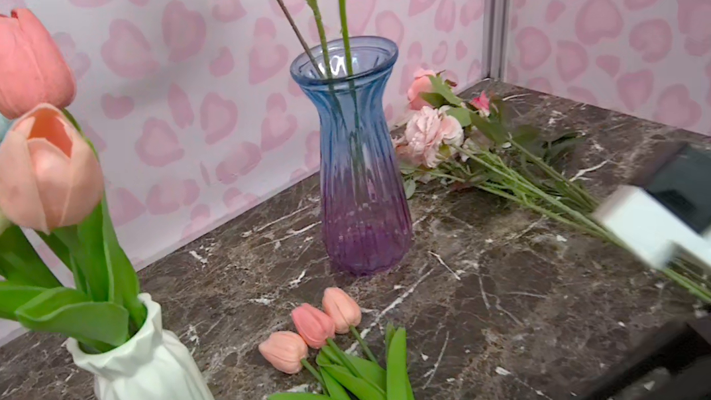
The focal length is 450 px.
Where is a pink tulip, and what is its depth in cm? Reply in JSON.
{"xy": [47, 171], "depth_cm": 14.4}
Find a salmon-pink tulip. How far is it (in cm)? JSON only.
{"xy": [285, 351], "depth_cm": 42.2}
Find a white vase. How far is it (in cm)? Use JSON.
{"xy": [153, 393], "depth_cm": 26.0}
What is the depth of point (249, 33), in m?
0.60
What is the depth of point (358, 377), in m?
0.40
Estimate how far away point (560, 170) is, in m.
0.60
